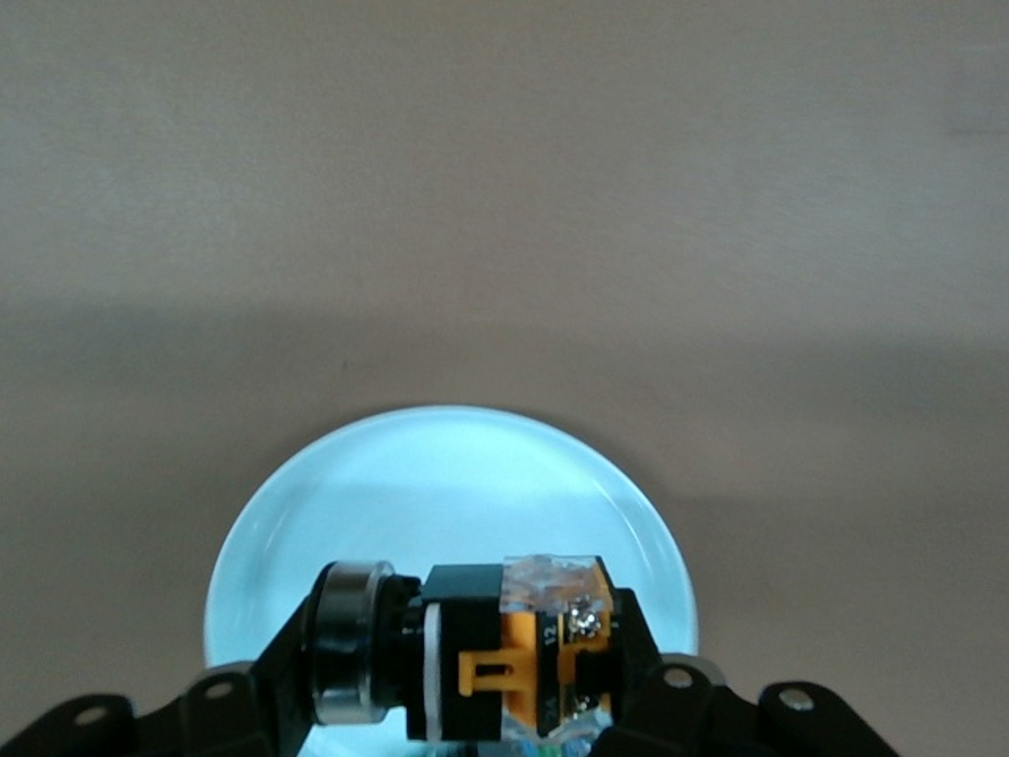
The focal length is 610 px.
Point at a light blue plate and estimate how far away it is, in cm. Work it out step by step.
Location: (421, 488)
Edge pixels: (228, 538), (664, 527)
Apparent span = √((664 - 228)² + (538 - 527)²) = 436 px
Actual span ≈ 15.7 cm
Distance = focal length × actual span / apparent span = 610 × 15.7 / 436 = 22.0 cm
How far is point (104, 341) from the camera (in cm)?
22.2
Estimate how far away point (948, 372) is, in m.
0.230
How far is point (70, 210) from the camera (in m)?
0.214
